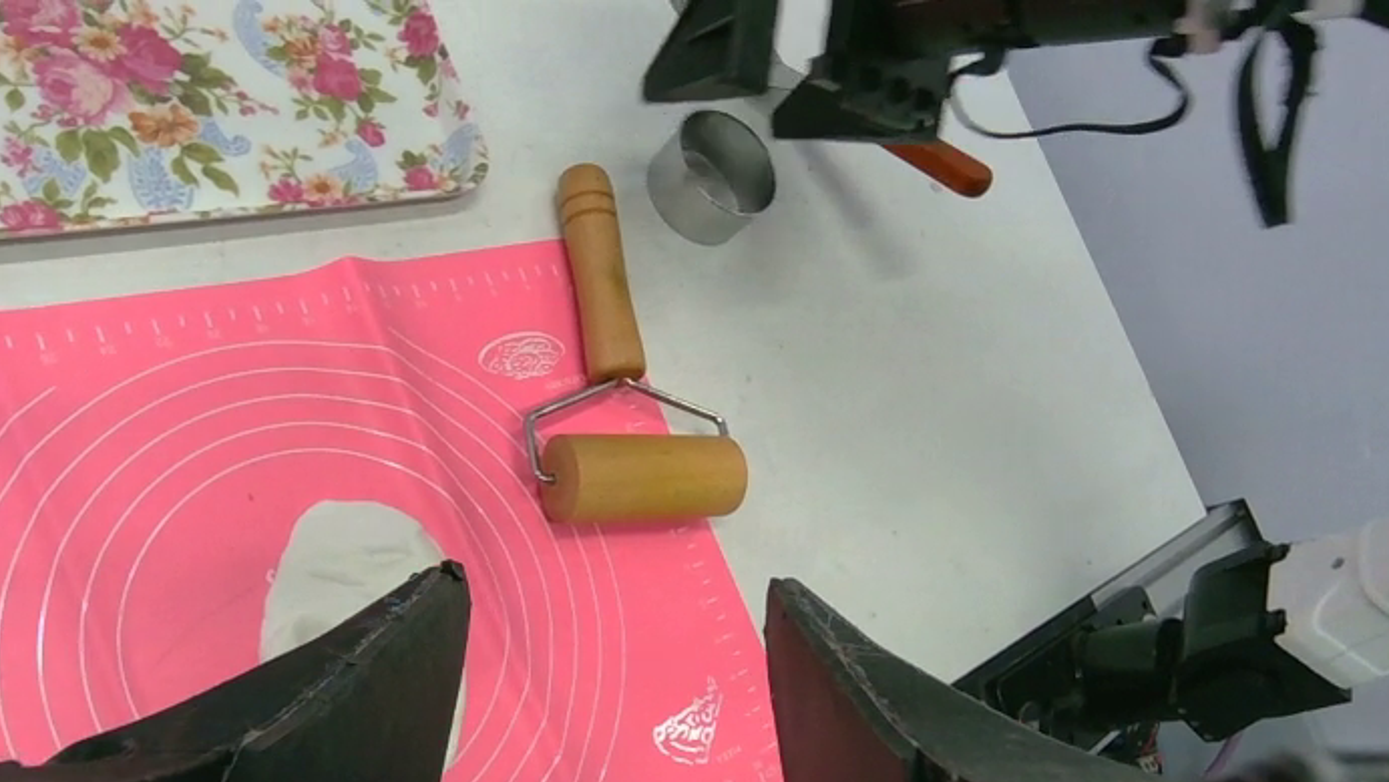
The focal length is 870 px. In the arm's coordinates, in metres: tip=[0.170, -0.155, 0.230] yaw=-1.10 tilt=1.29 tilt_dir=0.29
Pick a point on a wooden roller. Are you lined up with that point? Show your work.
Wooden roller: at (626, 477)
Going straight down, the gripper lands at: (319, 708)
Offset right in the image ≈ 0.109 m
Offset up in the image ≈ 0.103 m
Image right, in the arm's axes = (cos(yaw), sin(yaw)) = (cos(-1.10), sin(-1.10)) = (0.454, -0.891)
Image up, in the arm's axes = (-sin(yaw), cos(yaw)) = (0.891, 0.454)
Move = offset right × image right + offset up × image up = 0.109 × (0.454, -0.891) + 0.103 × (0.891, 0.454) = (0.141, -0.050) m
Target = tip + move = (0.170, -0.155) + (0.141, -0.050) = (0.311, -0.205) m
Length of the move = √(0.141² + (-0.050)²) = 0.150 m
Lined up (within 0.02 m)? 0.150 ≥ 0.02, so no
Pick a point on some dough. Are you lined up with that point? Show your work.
Dough: at (360, 547)
Going straight down, the gripper lands at: (319, 708)
Offset right in the image ≈ 0.007 m
Offset up in the image ≈ 0.064 m
Image right, in the arm's axes = (cos(yaw), sin(yaw)) = (cos(-1.10), sin(-1.10)) = (0.454, -0.891)
Image up, in the arm's axes = (-sin(yaw), cos(yaw)) = (0.891, 0.454)
Move = offset right × image right + offset up × image up = 0.007 × (0.454, -0.891) + 0.064 × (0.891, 0.454) = (0.060, 0.023) m
Target = tip + move = (0.170, -0.155) + (0.060, 0.023) = (0.230, -0.132) m
Length of the move = √(0.060² + 0.023²) = 0.064 m
Lined up (within 0.02 m)? 0.064 ≥ 0.02, so no
